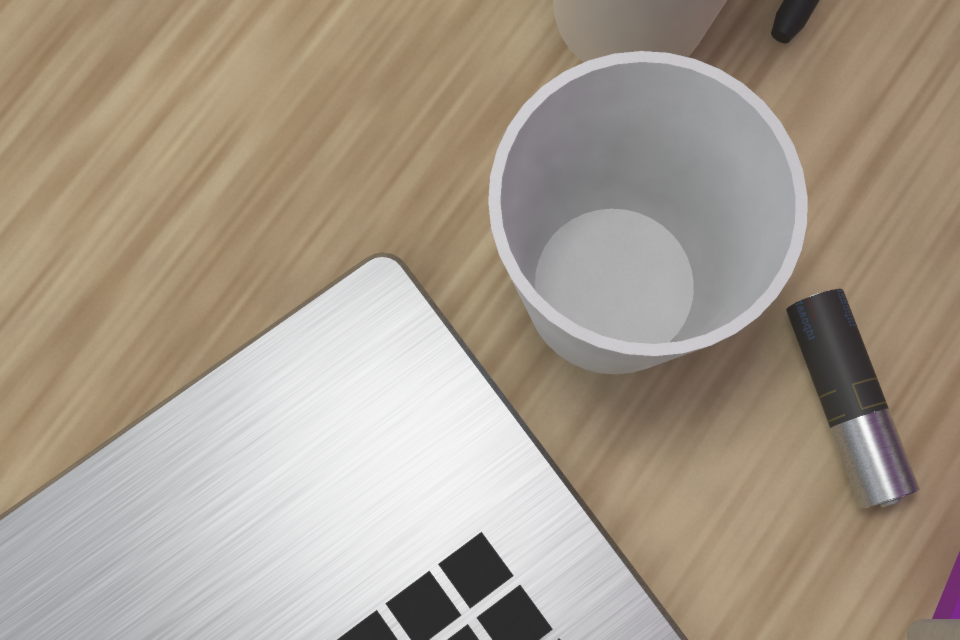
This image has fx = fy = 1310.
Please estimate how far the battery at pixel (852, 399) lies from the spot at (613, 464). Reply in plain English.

distance from the battery at pixel (852, 399) to the spot at (613, 464) is roughly 0.074m

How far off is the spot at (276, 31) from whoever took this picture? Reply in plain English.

Looking through the camera, the spot at (276, 31) is about 0.436m away.

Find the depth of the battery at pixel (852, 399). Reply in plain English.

Looking through the camera, the battery at pixel (852, 399) is about 0.390m away.

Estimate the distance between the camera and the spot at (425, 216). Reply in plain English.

The distance from the camera to the spot at (425, 216) comes out to 0.421m.

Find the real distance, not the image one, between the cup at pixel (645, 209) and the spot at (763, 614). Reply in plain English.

The segment joining the cup at pixel (645, 209) and the spot at (763, 614) has a length of 0.129m.

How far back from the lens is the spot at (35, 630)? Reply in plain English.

The depth of the spot at (35, 630) is 0.381m.

